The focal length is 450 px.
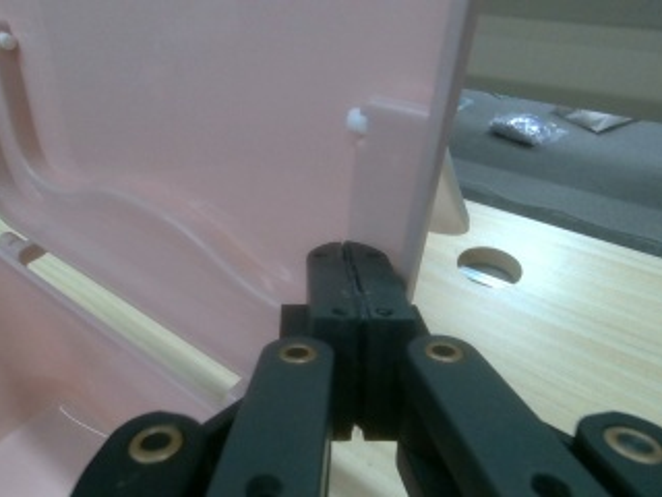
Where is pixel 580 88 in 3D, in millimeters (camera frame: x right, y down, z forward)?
(740, -478, 1385)

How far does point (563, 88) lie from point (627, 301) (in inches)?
50.54

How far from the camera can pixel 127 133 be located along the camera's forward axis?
0.593 feet

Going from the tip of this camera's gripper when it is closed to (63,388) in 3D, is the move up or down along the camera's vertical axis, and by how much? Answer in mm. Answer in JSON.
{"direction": "down", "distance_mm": 76}

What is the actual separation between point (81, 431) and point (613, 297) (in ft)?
1.227

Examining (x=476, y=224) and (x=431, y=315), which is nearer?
(x=431, y=315)

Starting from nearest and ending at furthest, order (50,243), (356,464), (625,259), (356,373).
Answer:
(356,373)
(50,243)
(356,464)
(625,259)

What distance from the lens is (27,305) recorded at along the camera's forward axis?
21.8cm

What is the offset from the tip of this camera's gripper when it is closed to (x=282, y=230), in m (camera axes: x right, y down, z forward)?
(-0.019, -0.015, 0.046)

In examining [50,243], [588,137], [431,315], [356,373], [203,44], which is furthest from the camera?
[588,137]

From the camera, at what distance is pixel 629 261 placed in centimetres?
37.7

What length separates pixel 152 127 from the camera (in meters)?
0.173

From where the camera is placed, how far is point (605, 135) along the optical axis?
1.965 meters

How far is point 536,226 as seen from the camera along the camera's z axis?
0.412 meters

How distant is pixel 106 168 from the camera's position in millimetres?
196

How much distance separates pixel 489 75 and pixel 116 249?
155.8cm

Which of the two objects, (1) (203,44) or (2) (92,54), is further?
(2) (92,54)

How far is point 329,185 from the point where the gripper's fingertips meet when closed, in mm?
30

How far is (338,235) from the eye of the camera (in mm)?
133

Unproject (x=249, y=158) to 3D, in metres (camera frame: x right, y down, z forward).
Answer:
(-0.028, -0.031, 0.152)

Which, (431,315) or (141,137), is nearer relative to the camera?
(141,137)

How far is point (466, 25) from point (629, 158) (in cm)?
209.8

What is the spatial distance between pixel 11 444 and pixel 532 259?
0.388 meters

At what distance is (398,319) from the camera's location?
81mm

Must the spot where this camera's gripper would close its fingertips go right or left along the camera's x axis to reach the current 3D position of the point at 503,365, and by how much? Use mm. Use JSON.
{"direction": "right", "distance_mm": 110}

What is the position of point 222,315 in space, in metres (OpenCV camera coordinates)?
(-0.045, 0.028, 0.182)

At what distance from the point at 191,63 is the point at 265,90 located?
0.038m
